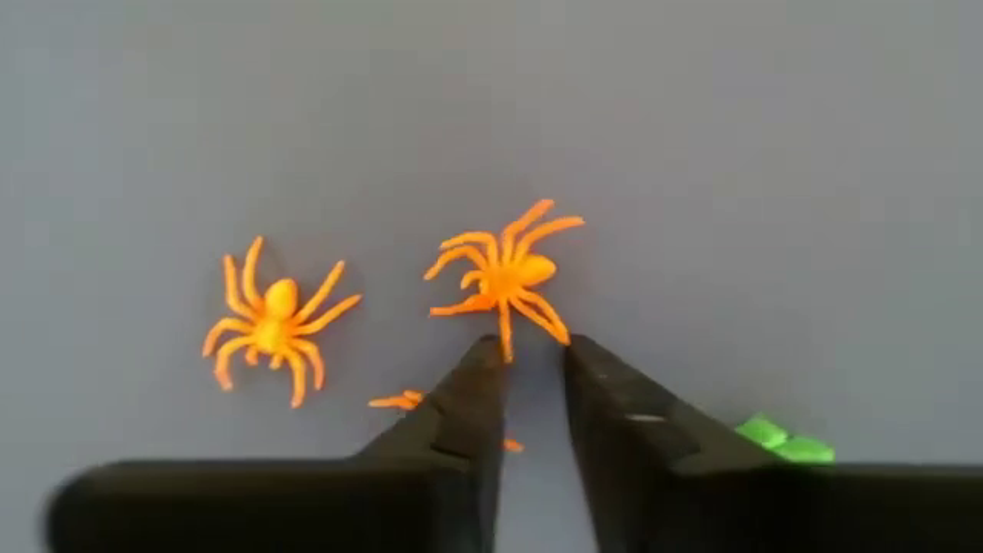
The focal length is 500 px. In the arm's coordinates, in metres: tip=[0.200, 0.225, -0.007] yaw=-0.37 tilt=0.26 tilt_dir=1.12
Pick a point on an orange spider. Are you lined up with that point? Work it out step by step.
Orange spider: pixel (278, 323)
Spot straight below the gripper: (535, 354)
Gap right in the image ≈ -0.057 m
Gap up in the image ≈ 0.008 m
Image right, in the arm's axes = (cos(yaw), sin(yaw)) = (cos(-0.37), sin(-0.37)) = (0.932, -0.362)
Image up, in the arm's axes = (-sin(yaw), cos(yaw)) = (0.362, 0.932)
Move = gap right × image right + gap up × image up = -0.057 × (0.932, -0.362) + 0.008 × (0.362, 0.932) = (-0.050, 0.028) m
Target = tip + move = (0.200, 0.225) + (-0.050, 0.028) = (0.150, 0.253) m
Distance to move = √((-0.050)² + 0.028²) = 0.057 m
Lined up (within 0.02 m)? 0.057 ≥ 0.02, so no
